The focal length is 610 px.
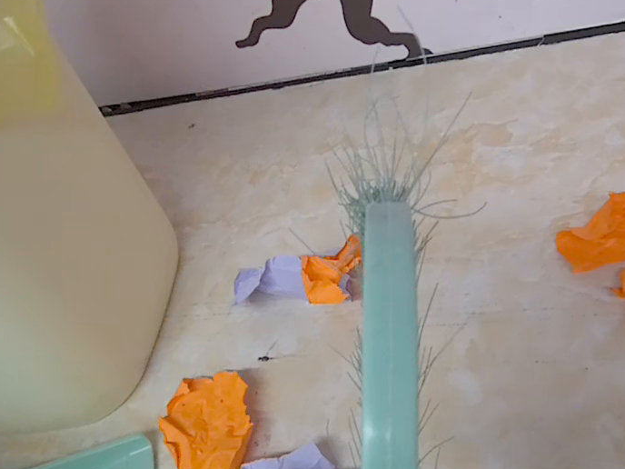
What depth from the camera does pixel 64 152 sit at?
38.7cm

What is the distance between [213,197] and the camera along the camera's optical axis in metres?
0.547

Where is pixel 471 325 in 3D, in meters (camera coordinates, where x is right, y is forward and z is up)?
(0.099, 0.364, -0.053)

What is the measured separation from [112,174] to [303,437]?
208 mm

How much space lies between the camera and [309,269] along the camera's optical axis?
0.394 meters

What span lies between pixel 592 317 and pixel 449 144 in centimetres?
18.9

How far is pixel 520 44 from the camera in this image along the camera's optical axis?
0.571 metres

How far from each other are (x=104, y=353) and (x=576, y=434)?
0.290 metres

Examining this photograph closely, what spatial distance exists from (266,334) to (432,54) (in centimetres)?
32.2

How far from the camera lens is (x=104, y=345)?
0.404 meters

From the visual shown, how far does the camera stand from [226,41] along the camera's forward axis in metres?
0.663

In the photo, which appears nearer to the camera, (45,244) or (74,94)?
(45,244)

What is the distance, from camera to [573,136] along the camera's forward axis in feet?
1.432

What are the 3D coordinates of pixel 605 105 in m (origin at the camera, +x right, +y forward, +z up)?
(0.219, 0.447, 0.088)

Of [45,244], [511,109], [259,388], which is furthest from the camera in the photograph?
[511,109]

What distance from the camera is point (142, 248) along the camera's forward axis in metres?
0.450

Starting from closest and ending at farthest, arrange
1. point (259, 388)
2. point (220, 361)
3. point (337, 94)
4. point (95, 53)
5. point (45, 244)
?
point (45, 244) < point (259, 388) < point (220, 361) < point (337, 94) < point (95, 53)

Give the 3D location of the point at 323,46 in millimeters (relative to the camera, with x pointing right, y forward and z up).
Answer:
(16, 634, 168)

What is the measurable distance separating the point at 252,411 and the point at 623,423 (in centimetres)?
21.9

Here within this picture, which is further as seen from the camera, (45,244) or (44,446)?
(44,446)

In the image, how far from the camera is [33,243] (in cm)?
36.2

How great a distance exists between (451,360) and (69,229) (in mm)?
237

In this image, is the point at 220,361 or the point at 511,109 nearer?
the point at 220,361
